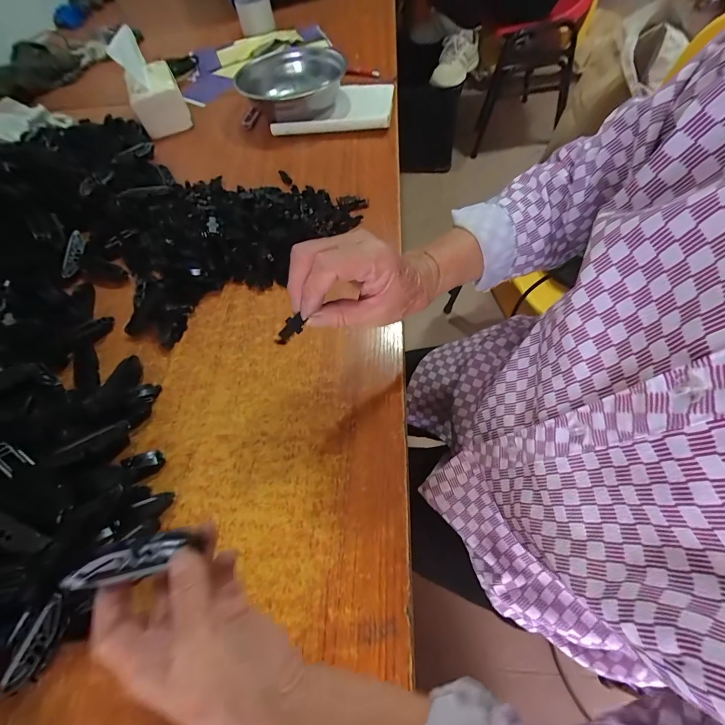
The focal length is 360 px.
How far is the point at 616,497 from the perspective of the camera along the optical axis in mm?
210

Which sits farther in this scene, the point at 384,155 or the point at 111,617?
the point at 384,155

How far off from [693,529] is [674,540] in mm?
16

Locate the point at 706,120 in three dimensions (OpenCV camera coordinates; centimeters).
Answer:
(17.5, -12.3, 18.1)

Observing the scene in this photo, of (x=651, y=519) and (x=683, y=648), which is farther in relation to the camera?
(x=651, y=519)

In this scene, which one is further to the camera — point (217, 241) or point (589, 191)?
point (217, 241)

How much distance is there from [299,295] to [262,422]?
7.24 inches

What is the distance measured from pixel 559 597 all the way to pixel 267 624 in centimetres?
26.9

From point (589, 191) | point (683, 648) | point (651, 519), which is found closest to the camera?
point (683, 648)

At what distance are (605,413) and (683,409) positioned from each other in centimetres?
4.7

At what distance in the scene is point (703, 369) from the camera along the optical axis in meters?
0.159

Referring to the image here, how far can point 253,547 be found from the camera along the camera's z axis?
324 mm

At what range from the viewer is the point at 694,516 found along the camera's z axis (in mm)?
167

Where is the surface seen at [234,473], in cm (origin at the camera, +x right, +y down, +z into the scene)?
(-13.0, 11.2, 36.0)

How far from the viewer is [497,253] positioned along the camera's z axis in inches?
12.94

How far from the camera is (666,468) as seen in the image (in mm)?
177

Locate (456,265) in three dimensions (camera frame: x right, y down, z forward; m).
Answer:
(0.083, -0.086, 0.316)

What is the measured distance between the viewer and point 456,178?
141.9 cm

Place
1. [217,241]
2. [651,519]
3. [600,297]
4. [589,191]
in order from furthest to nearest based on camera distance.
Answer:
[217,241], [589,191], [600,297], [651,519]

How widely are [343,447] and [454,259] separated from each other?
0.211m

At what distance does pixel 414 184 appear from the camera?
4.307 feet

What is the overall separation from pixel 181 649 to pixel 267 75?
2.833ft

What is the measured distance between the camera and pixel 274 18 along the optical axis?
0.931m
